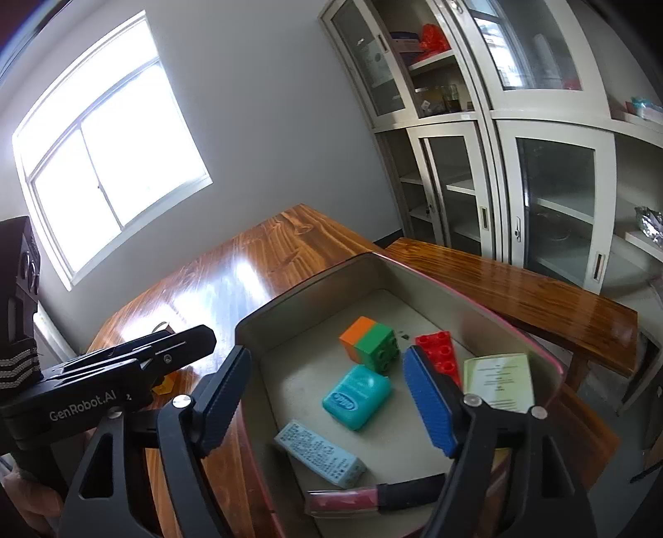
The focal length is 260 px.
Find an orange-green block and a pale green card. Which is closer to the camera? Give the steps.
Orange-green block: pixel (369, 342), depth ≈ 20.8 cm
Pale green card: pixel (498, 378), depth ≈ 12.0 cm
Comparison: 12.0 < 20.8
Closer to the camera: pale green card
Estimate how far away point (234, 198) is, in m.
1.294
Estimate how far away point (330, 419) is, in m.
0.194
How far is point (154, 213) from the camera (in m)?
1.207
